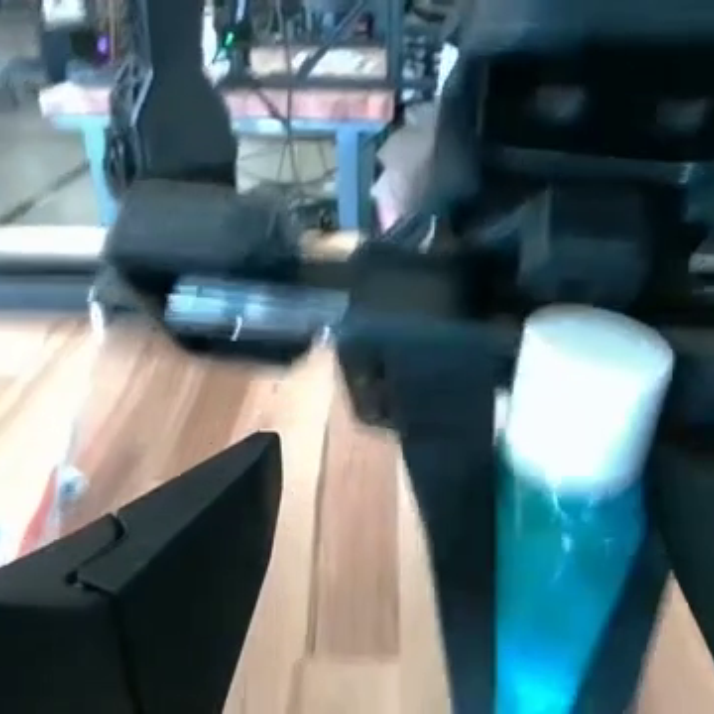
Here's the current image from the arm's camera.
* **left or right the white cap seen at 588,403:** right
